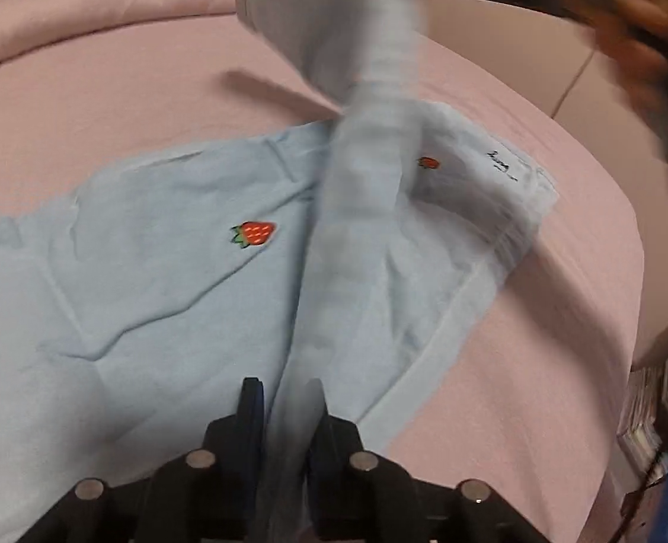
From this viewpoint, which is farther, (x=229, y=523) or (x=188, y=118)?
(x=188, y=118)

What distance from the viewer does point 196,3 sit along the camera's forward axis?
0.408 meters

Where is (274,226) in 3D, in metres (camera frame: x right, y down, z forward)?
(-0.030, -0.023, 0.183)

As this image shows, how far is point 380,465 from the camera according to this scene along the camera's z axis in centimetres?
7.5

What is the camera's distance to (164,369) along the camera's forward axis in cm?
12.8

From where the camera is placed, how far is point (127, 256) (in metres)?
0.152

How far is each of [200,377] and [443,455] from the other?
0.108 m

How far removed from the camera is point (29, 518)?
0.240 feet

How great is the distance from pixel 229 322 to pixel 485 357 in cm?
13.1

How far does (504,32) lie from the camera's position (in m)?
0.821

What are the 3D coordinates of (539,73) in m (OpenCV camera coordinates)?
(0.604, -0.571, 0.813)

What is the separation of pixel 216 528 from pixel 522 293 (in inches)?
8.74

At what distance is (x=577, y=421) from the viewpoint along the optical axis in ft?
0.550

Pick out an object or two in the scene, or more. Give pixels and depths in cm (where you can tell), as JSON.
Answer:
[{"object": "rolled pink blanket", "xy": [8, 31]}, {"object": "pink bed", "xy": [19, 108], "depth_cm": 23.5}]

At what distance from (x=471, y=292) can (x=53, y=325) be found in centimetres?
21.4

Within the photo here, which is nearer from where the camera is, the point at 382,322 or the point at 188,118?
the point at 382,322

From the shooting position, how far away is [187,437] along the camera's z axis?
0.373 ft

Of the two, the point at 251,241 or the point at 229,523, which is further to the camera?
the point at 251,241
